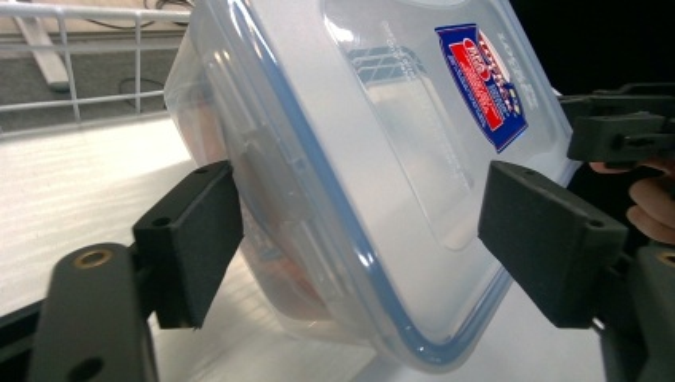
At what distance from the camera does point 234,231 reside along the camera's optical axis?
0.101m

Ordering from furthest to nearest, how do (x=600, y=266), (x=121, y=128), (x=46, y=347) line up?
(x=121, y=128)
(x=600, y=266)
(x=46, y=347)

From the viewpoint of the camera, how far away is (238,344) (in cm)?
12.2

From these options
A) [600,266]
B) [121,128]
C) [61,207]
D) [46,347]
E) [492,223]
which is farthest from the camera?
[121,128]

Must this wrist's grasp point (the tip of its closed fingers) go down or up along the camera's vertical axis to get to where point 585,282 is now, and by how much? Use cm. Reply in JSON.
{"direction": "down", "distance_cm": 1.9}

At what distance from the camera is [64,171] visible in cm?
13.6

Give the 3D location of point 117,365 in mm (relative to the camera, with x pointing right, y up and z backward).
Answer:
(-29, -23, -46)

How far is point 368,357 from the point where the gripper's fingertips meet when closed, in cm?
7.3

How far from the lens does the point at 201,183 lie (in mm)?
88

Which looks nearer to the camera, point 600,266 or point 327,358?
point 600,266

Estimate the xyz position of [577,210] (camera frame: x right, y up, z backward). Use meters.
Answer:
(0.055, -0.004, -0.078)

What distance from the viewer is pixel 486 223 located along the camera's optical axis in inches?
4.38

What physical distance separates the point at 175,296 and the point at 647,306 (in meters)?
0.090

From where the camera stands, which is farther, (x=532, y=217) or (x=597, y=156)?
(x=597, y=156)

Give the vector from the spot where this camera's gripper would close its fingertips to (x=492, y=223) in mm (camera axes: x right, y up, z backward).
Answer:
(38, -8, 5)

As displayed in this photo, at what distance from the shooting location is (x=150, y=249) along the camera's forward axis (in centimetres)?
7.1

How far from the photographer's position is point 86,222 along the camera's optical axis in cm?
12.8

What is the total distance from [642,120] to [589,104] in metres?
0.058

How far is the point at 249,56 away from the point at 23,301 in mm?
105

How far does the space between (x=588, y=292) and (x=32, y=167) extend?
0.186 m

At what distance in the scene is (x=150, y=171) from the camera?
0.498 feet

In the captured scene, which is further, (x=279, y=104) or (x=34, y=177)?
(x=34, y=177)

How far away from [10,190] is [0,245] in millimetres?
23

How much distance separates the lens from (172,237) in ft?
0.228

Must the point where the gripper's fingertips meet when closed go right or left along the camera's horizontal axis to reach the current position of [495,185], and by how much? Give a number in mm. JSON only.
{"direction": "right", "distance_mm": 38}

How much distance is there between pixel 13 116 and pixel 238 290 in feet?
0.385

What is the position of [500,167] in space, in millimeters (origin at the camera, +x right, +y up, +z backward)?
(49, 7, -103)
